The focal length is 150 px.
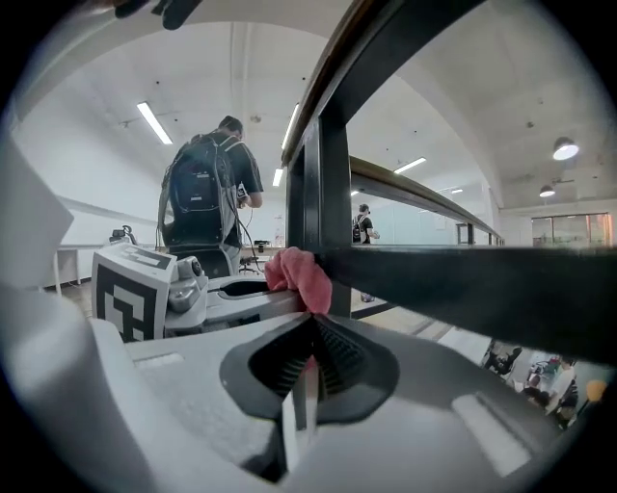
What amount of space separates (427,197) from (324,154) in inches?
20.16

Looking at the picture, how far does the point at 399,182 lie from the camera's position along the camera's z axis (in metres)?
0.378

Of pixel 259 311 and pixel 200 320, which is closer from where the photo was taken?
pixel 200 320

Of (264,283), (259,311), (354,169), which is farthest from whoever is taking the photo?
(354,169)

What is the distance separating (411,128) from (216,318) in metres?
3.913

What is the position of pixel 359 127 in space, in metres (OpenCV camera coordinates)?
(0.952, -2.424, 2.504)

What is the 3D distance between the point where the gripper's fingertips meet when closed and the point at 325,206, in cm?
10.3

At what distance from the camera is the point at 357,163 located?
0.317 metres

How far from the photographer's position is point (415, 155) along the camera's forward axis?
280.8 cm

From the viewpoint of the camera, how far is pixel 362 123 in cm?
238.7

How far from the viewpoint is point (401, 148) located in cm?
298.2

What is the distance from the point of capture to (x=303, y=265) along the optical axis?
13.5cm

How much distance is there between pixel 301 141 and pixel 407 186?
35.9 cm

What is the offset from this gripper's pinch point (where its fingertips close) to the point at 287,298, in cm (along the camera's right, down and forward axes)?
(-1.9, 0.1, 3.2)

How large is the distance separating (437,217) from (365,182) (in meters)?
4.438

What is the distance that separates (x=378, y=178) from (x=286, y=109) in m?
3.137

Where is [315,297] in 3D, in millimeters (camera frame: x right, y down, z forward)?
(2, 49, 128)

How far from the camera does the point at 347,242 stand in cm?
15.8

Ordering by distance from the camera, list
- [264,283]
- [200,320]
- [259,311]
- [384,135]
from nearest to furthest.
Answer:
[200,320]
[259,311]
[264,283]
[384,135]

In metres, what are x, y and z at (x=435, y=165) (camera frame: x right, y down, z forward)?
(3.203, -2.066, 2.902)

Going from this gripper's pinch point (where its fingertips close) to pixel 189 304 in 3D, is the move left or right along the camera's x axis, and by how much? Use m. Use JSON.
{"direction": "left", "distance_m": 0.100}

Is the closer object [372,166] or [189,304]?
[189,304]

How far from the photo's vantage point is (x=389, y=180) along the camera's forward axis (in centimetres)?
36.4

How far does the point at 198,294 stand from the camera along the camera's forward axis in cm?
11.6

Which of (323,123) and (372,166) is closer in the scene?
(323,123)

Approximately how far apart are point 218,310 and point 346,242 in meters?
0.143
